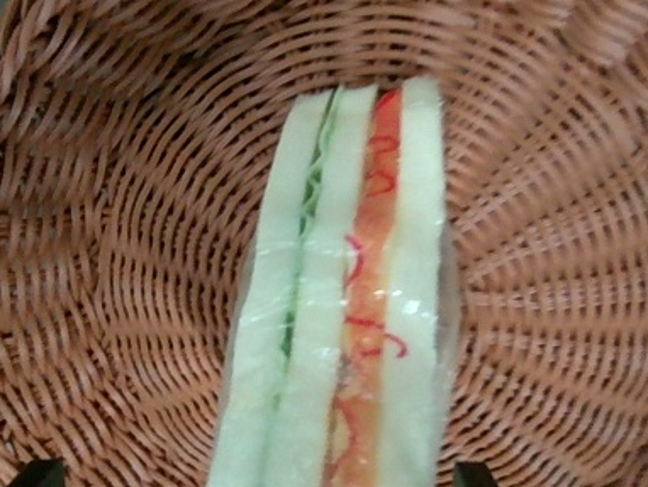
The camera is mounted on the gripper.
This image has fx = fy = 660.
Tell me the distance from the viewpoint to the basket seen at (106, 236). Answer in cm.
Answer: Approximately 25.4 cm
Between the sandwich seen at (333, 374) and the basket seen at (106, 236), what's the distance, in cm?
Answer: Approximately 13.6 cm
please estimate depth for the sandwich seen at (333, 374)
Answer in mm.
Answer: Approximately 156 mm
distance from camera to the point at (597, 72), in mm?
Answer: Approximately 209 mm
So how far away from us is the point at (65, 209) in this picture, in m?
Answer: Approximately 0.245 m
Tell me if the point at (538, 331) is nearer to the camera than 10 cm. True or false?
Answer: False
